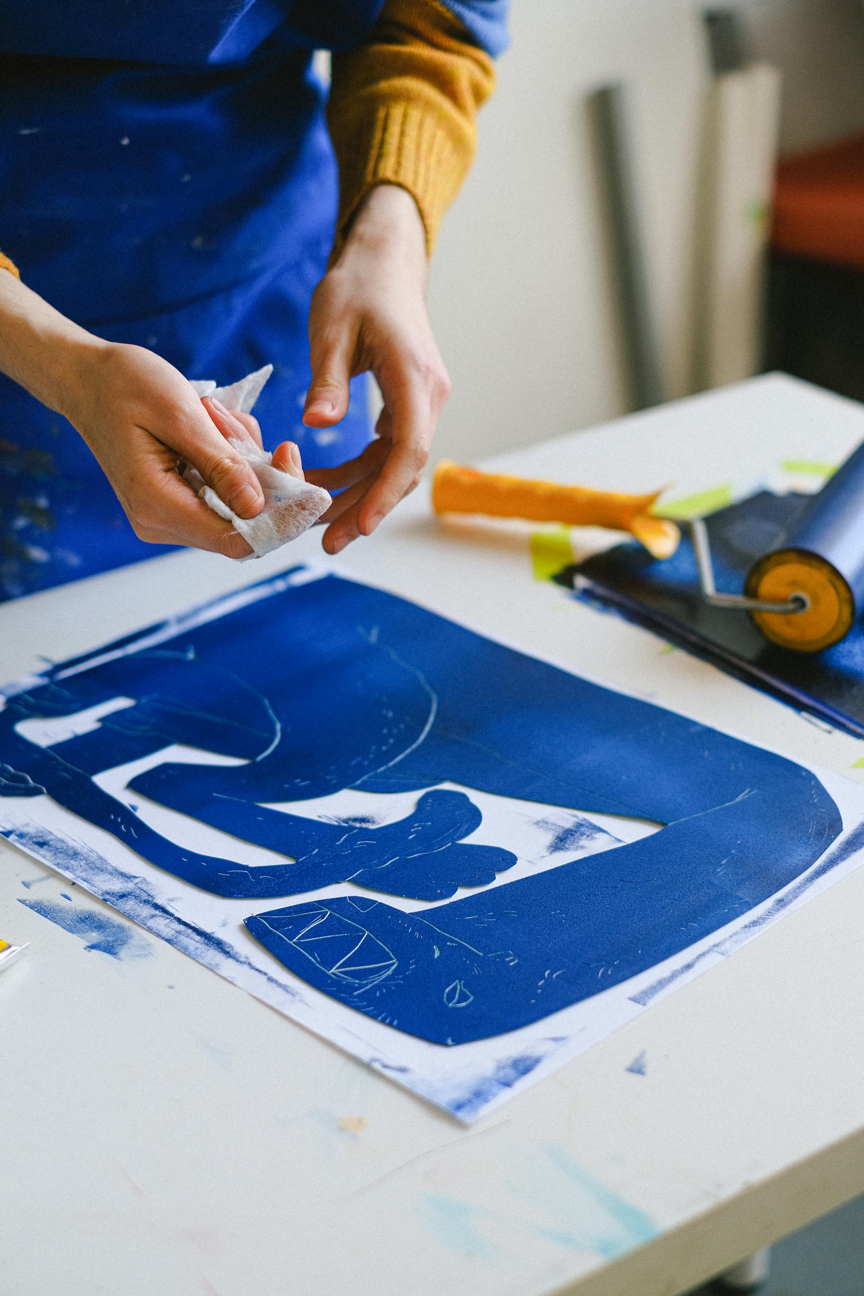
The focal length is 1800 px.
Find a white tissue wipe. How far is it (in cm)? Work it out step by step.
Position in the image: (274, 481)
Endpoints: (227, 388), (284, 543)
Size in pixels = √((284 - 227)² + (543 - 388)²) = 165 px
Real size ≈ 8.0 cm
Distance = focal length · real size / size in pixels = 1800 · 8.0 / 165 = 87.3 cm
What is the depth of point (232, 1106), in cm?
73.5
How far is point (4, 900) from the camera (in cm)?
84.0
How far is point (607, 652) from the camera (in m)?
1.016
